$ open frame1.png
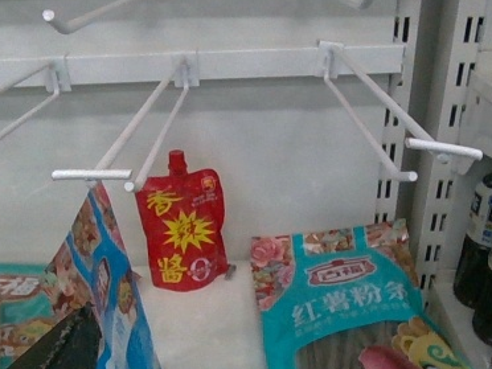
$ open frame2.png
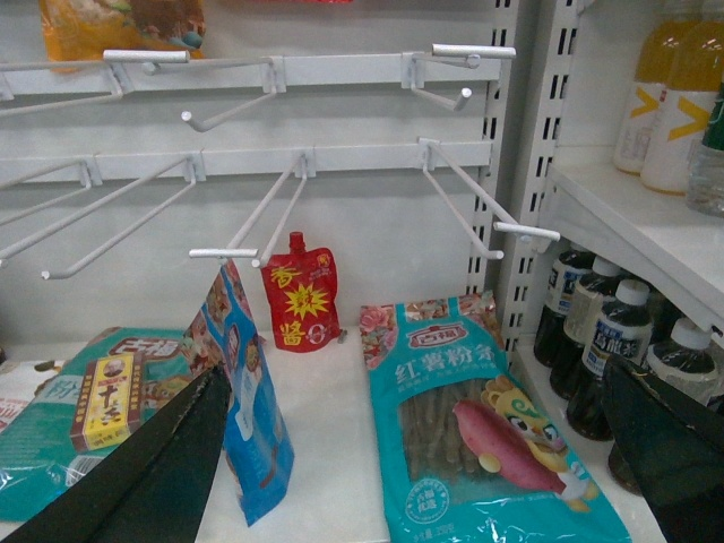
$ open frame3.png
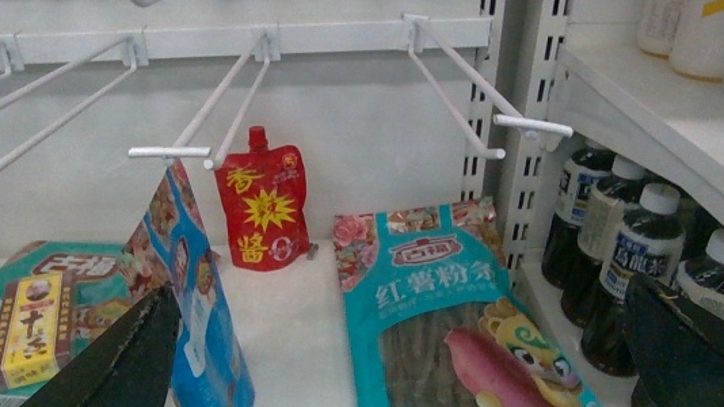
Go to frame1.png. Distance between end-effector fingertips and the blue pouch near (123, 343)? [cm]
33.9
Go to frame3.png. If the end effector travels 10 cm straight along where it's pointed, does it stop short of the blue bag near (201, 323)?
Yes
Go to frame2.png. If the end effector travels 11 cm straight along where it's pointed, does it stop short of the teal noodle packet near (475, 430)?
Yes
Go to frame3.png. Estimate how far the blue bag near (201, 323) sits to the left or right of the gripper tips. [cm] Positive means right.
-11.5
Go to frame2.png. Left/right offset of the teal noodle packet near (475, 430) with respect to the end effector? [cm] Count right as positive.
9.7
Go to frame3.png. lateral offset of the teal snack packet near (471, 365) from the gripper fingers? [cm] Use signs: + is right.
9.5
